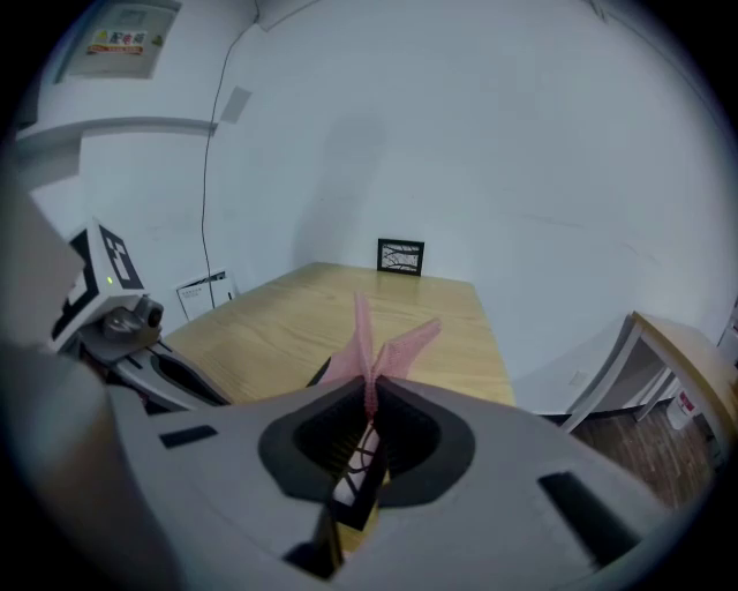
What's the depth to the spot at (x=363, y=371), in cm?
10.4 centimetres
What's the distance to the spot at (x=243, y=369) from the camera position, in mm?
200 millimetres
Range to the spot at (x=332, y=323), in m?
0.311 metres
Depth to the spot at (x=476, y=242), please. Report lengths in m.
0.444 metres
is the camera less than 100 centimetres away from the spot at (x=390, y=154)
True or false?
True
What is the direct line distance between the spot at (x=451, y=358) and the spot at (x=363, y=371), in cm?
18.4 centimetres
